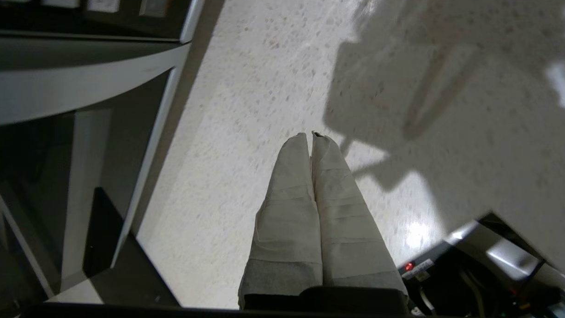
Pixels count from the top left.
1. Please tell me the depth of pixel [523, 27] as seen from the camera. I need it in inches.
Approximately 4.8 inches.
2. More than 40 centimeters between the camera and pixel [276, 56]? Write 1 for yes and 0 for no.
0
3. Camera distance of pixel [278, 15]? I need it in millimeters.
About 187 millimeters.
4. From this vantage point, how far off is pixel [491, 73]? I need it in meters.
Estimated at 0.133 meters.
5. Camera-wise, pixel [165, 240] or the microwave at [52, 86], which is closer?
The microwave at [52, 86].
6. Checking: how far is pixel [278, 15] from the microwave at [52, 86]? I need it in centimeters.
roughly 13.0 centimeters
